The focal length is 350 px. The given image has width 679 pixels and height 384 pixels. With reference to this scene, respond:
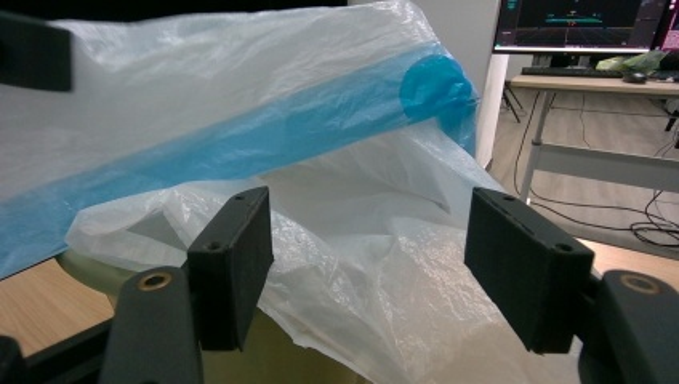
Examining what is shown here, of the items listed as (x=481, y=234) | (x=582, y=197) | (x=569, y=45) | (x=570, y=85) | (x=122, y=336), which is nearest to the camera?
(x=122, y=336)

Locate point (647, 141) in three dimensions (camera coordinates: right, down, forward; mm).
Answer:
(2671, -429, 2987)

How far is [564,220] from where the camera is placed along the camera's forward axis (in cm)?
181.7

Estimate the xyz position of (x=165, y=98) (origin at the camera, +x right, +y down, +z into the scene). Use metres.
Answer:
(-0.081, -0.043, 0.162)

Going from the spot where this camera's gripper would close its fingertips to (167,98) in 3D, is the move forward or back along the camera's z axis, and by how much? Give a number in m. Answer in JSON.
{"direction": "forward", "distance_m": 0.049}

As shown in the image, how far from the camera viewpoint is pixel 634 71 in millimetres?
1373

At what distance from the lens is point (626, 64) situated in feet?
4.57

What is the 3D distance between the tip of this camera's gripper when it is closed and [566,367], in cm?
31.6

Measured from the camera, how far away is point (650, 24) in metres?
1.38

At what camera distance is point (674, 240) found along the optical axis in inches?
63.81

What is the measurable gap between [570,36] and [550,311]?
1855mm

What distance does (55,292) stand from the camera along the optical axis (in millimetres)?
408

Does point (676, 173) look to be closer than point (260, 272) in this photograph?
No

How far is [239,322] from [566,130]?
395.8 cm

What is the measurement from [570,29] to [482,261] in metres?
1.84

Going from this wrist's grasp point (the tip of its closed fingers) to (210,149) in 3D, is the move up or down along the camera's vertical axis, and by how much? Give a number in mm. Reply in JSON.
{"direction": "up", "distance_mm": 26}

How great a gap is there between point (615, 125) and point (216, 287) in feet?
14.59

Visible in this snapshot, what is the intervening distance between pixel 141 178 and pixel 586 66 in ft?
6.32

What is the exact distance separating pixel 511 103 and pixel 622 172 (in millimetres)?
2319

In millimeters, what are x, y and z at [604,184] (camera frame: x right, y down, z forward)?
(1697, -41, 2205)

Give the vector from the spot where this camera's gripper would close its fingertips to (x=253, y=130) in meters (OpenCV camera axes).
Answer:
(-0.048, -0.035, 0.048)

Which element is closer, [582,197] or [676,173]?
[676,173]

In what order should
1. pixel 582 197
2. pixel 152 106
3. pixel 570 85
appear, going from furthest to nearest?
pixel 582 197
pixel 570 85
pixel 152 106

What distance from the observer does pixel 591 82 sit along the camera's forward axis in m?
1.33

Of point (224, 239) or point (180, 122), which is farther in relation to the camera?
point (180, 122)

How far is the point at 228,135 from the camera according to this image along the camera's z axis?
16.0 cm

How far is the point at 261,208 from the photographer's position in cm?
9.5
